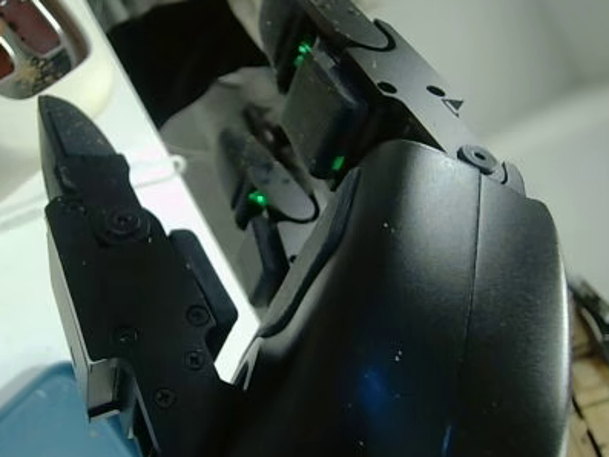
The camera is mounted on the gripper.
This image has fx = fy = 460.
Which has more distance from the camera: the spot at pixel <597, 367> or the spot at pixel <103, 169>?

spot at pixel <597, 367>

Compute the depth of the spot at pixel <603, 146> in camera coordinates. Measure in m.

2.69

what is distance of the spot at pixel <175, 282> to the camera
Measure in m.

0.08

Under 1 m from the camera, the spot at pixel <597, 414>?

nope

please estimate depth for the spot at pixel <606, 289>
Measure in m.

2.69

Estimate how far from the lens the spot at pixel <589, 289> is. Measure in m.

2.65

